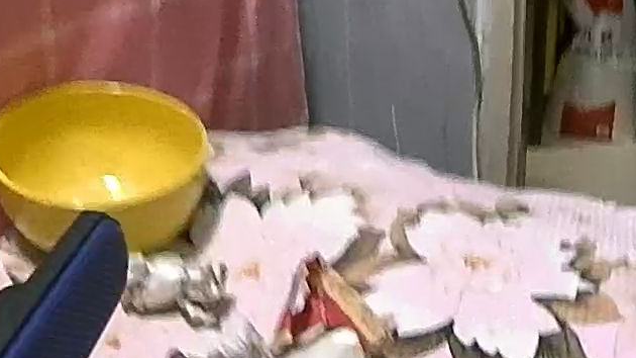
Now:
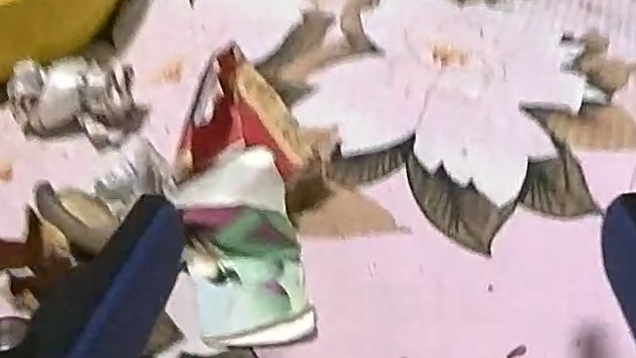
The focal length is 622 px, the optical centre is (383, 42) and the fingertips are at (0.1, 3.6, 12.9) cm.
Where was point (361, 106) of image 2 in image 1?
[412, 300]
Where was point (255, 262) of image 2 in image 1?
out of view
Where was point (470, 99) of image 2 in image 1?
[494, 293]
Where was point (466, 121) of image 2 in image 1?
[492, 309]
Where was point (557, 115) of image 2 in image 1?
[559, 302]
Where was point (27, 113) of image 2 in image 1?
[133, 296]
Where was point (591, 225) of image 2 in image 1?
out of view
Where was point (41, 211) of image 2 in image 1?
out of view
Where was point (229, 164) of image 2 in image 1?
[319, 341]
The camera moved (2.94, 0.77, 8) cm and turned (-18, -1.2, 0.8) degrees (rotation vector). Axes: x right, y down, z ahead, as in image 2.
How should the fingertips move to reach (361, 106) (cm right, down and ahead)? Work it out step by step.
Match in image 1: (412, 300)
Lens distortion: large, but it has little effect on this depth
Without the rotation = (412, 300) rotated by (18, 1.2, -0.8) degrees = (425, 91)
Shift in x = 425 - 361 = 64 px
Pixels from centre = 425 - 383 = 42 px
Depth = (focal length × move right - pixels from centre × move ahead) / shift = (622 × 2.94 - 42 × 8) / 64 = (1828.68 - 336) / 64 = 1492.68 / 64 = 23.3 cm
Right of the camera = (x - centre x) × depth / focal length = (361 - 383) × 23.3 / 622 = -0.8 cm
Down from the camera = (y - centre y) × depth / focal length = (106 - 42) × 23.3 / 622 = 2.4 cm
Offset = (right, down, depth) - fingertips = (-0.8, 2.4, 23.3) - (0.1, 3.6, 12.9) = (-0.9, -1.2, 10.4) cm
Between the fingers? no
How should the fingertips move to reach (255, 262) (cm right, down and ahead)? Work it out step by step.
Match in image 1: out of view, so can't triangulate
Estimated depth ≈ 18.7 cm
Right of the camera ≈ -4.1 cm
Down from the camera ≈ 7.0 cm
Offset = (right, down, depth) - fingertips = (-4.1, 7.0, 18.7) - (0.1, 3.6, 12.9) = (-4.2, 3.4, 5.8) cm
Between the fingers? no
